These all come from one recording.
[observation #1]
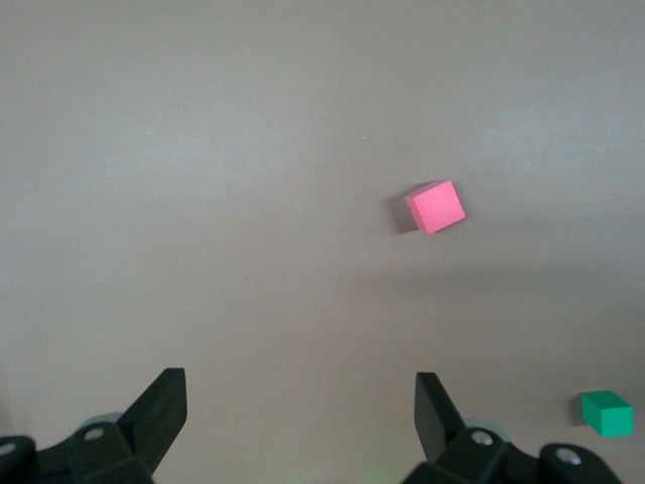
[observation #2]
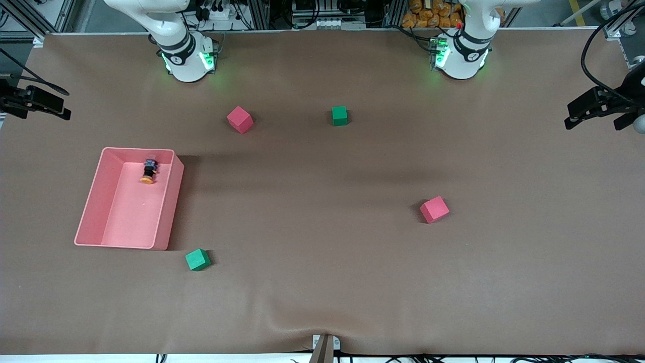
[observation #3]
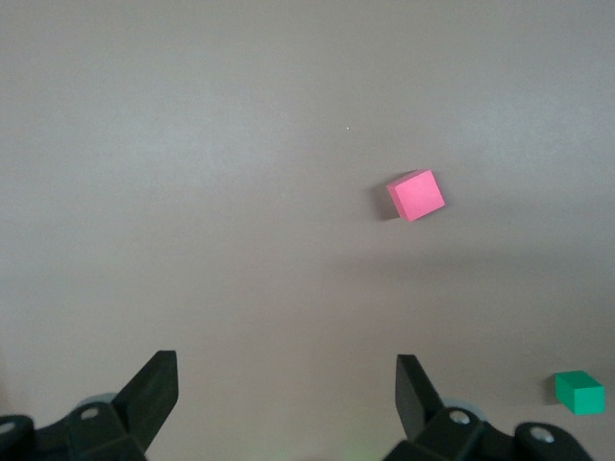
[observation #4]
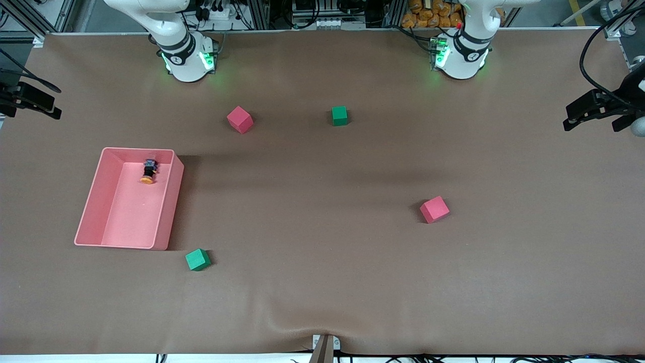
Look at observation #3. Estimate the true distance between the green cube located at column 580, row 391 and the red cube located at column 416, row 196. about 43.9 cm
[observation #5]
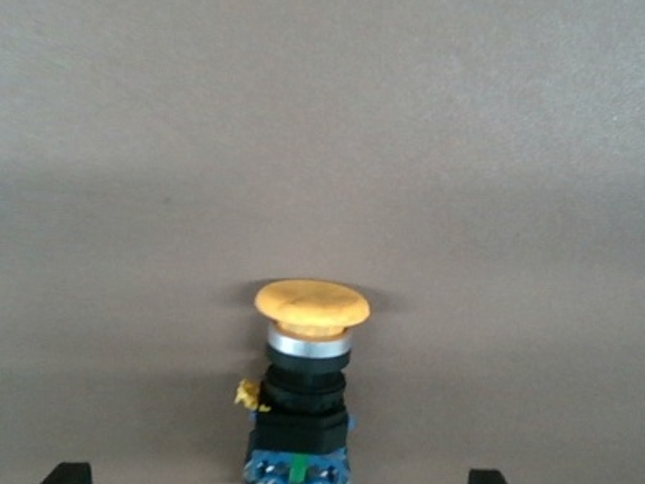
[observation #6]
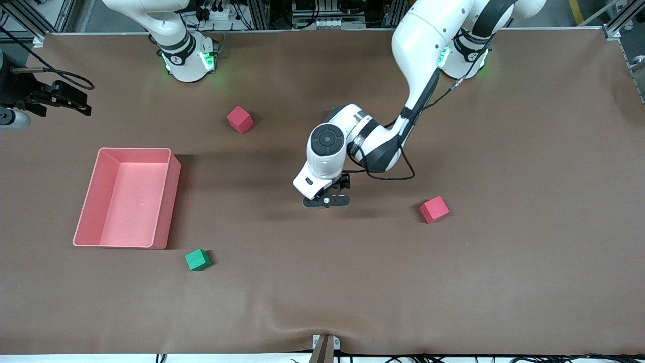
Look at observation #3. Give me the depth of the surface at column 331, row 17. about 56.9 cm
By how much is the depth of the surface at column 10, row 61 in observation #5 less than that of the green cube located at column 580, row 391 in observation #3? 40.0 cm
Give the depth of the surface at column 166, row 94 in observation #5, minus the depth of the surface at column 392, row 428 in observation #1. -46.4 cm
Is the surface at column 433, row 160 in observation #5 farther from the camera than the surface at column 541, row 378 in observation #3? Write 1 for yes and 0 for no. 0
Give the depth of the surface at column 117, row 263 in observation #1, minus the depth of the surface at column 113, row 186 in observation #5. 41.6 cm
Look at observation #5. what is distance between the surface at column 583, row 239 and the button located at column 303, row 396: about 11.7 cm
